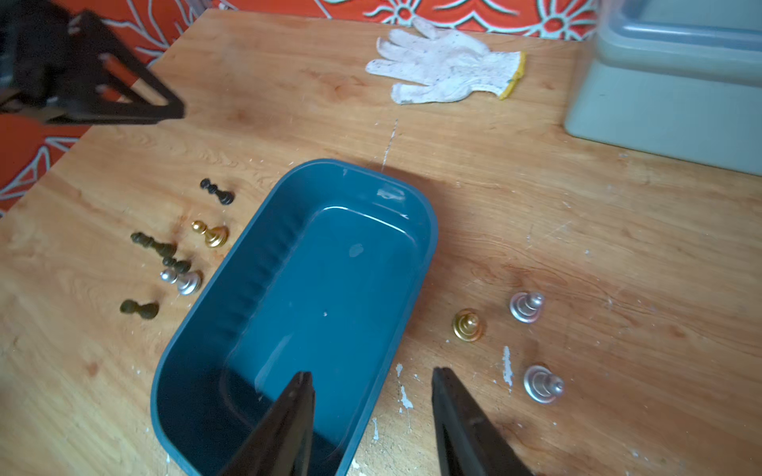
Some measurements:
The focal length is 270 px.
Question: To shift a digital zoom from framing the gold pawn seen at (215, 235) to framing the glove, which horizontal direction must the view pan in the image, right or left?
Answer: Right.

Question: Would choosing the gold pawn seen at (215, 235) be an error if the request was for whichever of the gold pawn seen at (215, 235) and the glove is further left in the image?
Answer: No.

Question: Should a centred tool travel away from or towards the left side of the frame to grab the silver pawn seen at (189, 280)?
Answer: Towards.

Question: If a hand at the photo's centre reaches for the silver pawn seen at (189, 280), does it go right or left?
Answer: Left.

